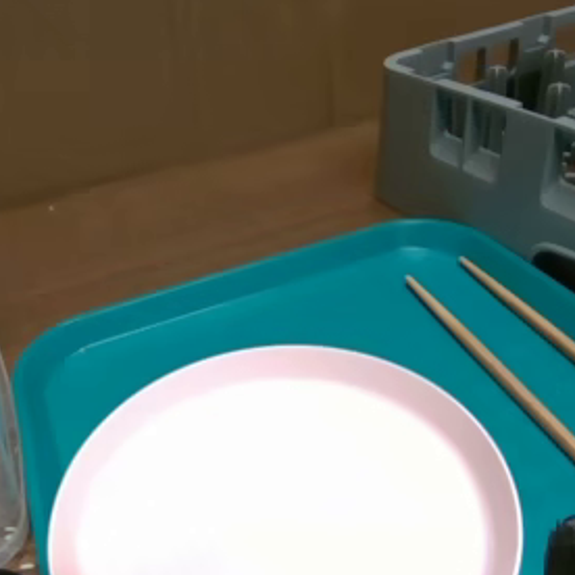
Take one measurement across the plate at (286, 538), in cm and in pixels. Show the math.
Real size: about 18.5 cm
Opposite edges: (53, 511), (519, 511)
Apparent size = 519 - 53 = 466 px
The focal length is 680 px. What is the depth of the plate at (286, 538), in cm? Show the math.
Distance = focal length * real size / apparent size = 680 * 18.5 / 466 = 27.0 cm
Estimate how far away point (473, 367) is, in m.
0.351
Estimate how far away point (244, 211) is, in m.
0.537
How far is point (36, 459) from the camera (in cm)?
32.3
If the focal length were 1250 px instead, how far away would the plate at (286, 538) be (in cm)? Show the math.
Distance = focal length * real size / apparent size = 1250 * 18.5 / 466 = 49.6 cm
